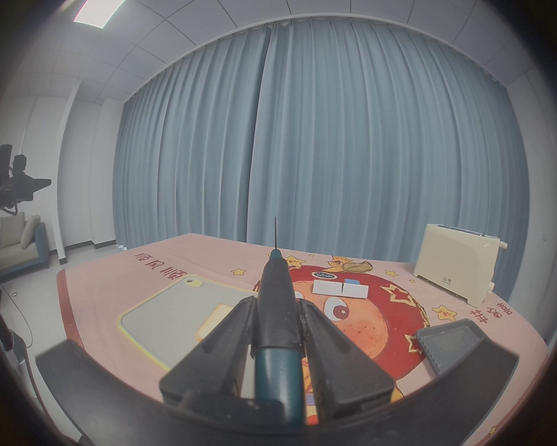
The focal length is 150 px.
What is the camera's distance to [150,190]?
57.60 inches

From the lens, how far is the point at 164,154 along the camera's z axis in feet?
4.36

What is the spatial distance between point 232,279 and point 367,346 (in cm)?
29.1

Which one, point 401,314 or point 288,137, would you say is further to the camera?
point 288,137

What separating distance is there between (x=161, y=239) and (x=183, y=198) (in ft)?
2.10

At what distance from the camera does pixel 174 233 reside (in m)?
1.43

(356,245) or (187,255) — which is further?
(356,245)

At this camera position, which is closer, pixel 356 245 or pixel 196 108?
pixel 356 245

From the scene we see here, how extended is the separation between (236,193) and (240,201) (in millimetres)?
69

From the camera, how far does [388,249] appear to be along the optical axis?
887mm

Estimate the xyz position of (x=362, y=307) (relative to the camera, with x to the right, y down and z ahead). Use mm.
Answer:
(158, 160, 243)

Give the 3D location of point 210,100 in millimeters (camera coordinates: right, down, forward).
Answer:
(-636, -1133, 1081)

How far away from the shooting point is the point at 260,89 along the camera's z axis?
3.039 ft

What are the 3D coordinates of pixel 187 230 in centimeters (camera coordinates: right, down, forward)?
(-90.3, 7.0, 135.3)

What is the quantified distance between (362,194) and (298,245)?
1.799 feet

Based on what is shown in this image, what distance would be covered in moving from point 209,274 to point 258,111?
1.13m

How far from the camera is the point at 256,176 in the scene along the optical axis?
3.422ft

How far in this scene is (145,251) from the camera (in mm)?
400

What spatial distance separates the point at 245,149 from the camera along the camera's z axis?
3.410 feet

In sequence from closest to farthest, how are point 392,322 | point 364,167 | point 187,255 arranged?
point 392,322, point 187,255, point 364,167

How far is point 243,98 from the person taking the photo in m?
0.99

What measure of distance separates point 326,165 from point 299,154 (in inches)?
7.83

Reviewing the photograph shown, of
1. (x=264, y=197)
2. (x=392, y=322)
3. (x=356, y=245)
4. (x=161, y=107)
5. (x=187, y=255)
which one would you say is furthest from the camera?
(x=161, y=107)
